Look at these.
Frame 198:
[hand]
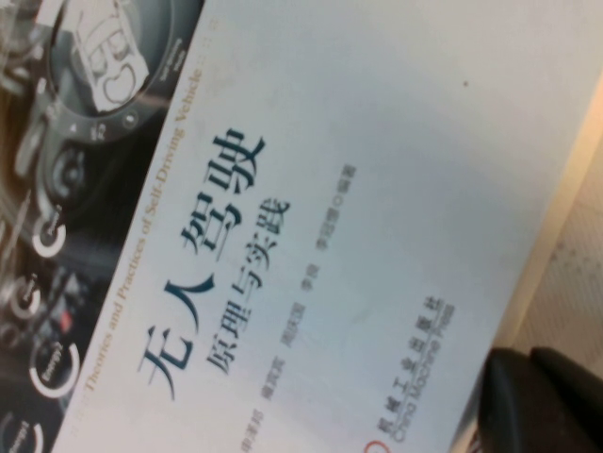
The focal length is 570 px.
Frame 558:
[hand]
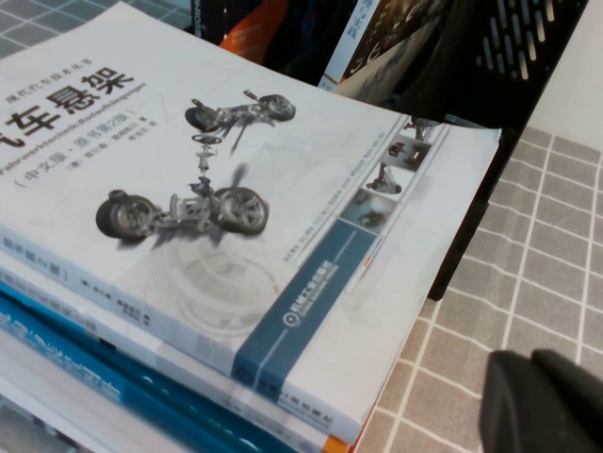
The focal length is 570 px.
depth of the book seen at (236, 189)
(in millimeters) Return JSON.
{"value_mm": 280}

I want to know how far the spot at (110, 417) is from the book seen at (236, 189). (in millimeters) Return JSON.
{"value_mm": 121}

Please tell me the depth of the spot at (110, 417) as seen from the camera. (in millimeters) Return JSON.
{"value_mm": 264}

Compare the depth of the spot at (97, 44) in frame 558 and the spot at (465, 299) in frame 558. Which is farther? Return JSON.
{"value": "spot at (465, 299) in frame 558"}

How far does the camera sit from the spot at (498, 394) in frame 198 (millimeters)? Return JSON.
{"value_mm": 105}

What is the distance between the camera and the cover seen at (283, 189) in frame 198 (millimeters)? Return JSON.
{"value_mm": 131}

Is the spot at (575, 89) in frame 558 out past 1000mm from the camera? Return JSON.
{"value": false}

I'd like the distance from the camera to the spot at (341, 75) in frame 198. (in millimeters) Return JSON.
{"value_mm": 126}

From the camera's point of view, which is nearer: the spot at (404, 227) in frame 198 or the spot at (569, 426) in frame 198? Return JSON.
{"value": "spot at (569, 426) in frame 198"}

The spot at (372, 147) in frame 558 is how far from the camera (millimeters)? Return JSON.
{"value_mm": 316}

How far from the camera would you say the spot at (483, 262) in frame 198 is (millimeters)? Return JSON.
{"value_mm": 112}

